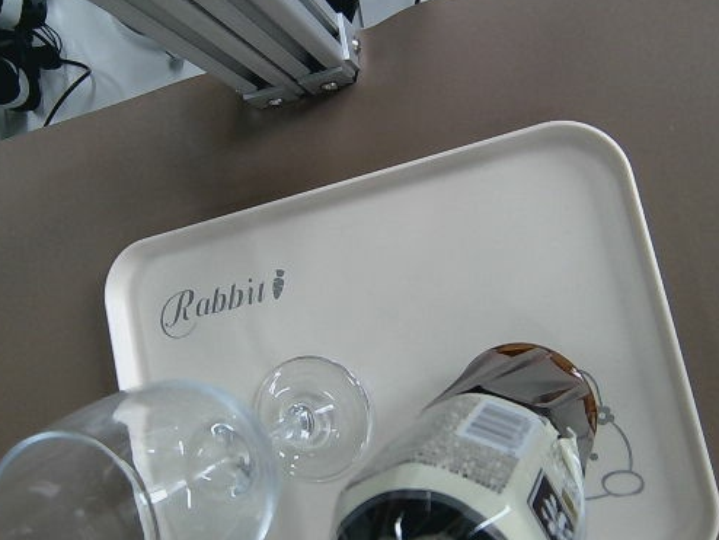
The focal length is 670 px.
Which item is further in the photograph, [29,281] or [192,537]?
[29,281]

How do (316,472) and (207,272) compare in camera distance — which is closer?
(316,472)

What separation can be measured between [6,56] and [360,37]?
12.13 inches

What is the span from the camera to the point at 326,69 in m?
0.361

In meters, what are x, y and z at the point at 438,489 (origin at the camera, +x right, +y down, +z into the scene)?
(0.019, 0.053, 0.165)

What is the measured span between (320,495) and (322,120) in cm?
21.2

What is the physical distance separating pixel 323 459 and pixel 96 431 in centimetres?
19.9

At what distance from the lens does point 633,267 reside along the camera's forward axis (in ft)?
1.093

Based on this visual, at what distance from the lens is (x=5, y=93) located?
1.675 feet

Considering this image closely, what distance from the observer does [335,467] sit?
0.375 m

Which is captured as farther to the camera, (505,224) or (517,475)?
(505,224)

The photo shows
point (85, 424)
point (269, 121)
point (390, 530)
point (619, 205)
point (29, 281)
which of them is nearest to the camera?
point (390, 530)

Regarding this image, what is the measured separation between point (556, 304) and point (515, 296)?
0.066 feet

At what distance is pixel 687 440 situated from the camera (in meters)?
0.323

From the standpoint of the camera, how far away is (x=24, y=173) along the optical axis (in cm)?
44.7

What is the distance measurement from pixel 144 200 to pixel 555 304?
0.829ft

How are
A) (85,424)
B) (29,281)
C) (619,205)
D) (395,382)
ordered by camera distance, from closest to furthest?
(85,424)
(619,205)
(395,382)
(29,281)

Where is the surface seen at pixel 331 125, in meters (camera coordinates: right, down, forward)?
(-0.016, -0.082, 0.383)

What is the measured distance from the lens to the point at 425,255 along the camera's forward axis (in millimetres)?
364

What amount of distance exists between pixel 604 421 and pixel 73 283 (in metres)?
0.328

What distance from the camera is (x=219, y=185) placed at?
0.403 m

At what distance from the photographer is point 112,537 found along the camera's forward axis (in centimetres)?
19.6

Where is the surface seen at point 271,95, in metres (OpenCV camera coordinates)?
(-0.050, -0.098, 0.375)
